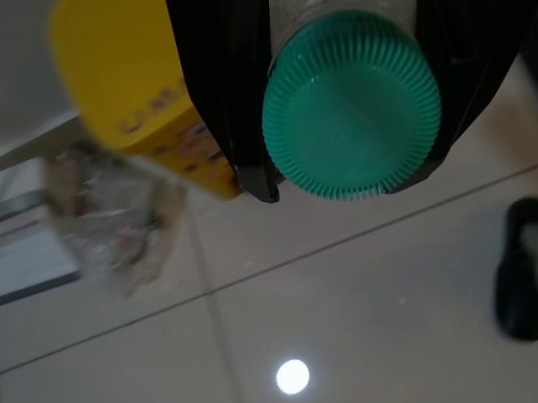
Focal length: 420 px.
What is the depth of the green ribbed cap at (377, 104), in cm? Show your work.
Actual size: about 2.9 cm
Opposite edges: (264, 104), (441, 104)
Size in pixels = 441 - 264 = 177 px
Depth = focal length * actual size / size in pixels = 420 * 2.9 / 177 = 6.9 cm
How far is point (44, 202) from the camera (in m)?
0.661
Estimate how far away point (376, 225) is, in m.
0.580
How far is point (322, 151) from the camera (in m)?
0.071
